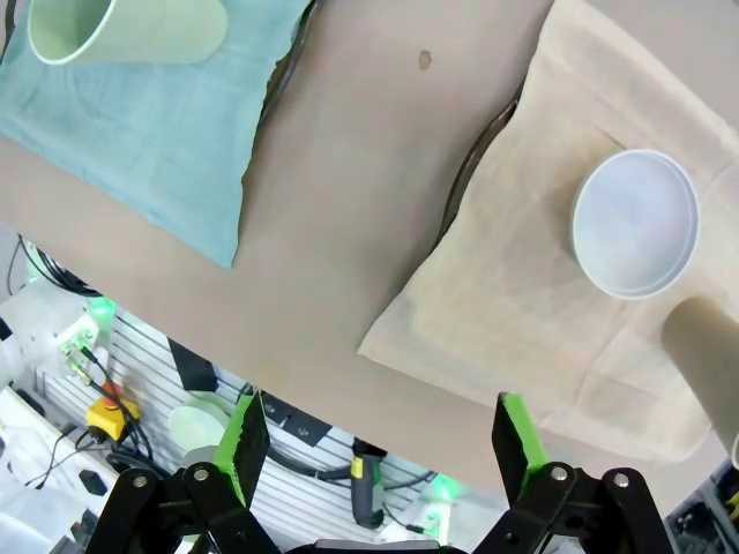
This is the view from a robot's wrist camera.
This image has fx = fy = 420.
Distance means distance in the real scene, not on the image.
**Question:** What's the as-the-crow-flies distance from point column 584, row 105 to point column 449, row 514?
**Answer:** 0.615 m

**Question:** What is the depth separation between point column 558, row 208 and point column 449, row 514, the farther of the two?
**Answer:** 0.299 m

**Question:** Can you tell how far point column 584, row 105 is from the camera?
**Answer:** 0.278 m

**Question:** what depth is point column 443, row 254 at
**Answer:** 0.327 m

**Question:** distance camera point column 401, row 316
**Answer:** 0.370 m

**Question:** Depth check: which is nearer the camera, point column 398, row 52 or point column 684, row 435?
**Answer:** point column 398, row 52

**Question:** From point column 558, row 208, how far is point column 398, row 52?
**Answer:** 0.177 m

